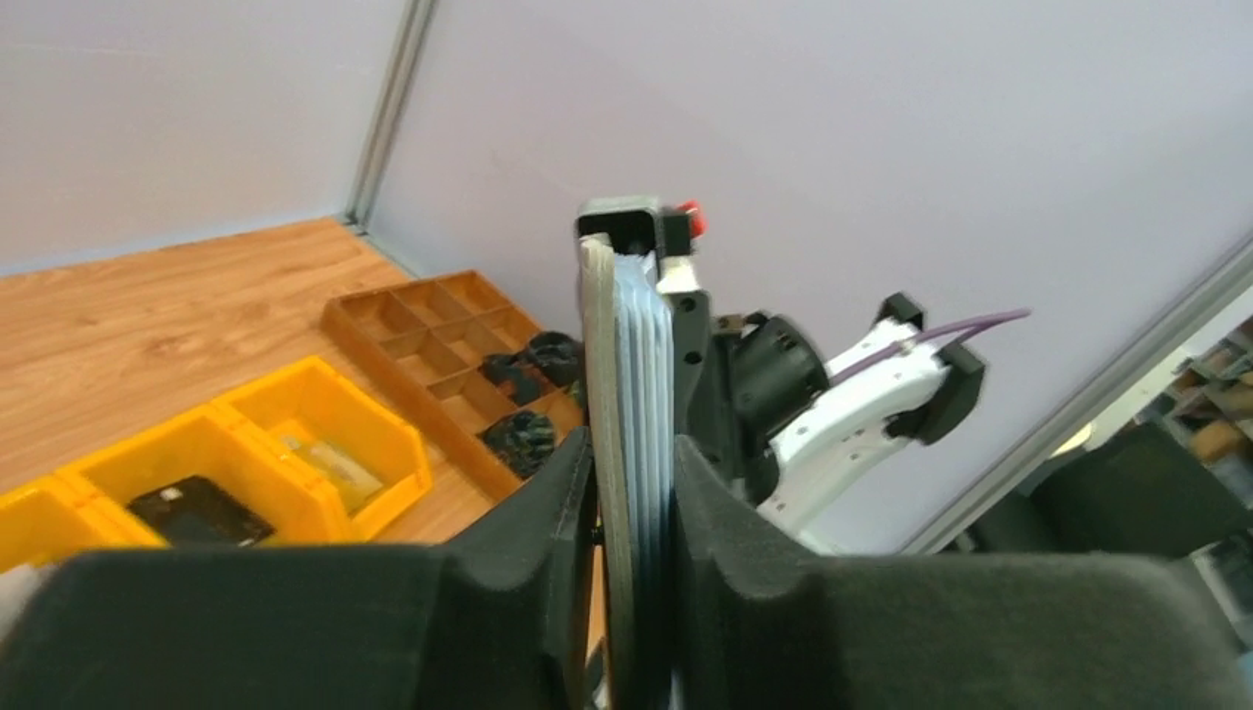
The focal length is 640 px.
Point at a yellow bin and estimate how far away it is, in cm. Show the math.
Position in the image: (302, 406)
Endpoints: (271, 374), (408, 506)
Size in the image = sqrt((408 - 271)**2 + (506 - 374)**2) = 190 px
Real size ~ 18.4 cm
Depth = focal length * real size / size in the image = 640 * 18.4 / 190 = 62.0 cm
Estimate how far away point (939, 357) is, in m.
0.479
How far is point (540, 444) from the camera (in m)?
0.731
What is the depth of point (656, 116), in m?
0.843
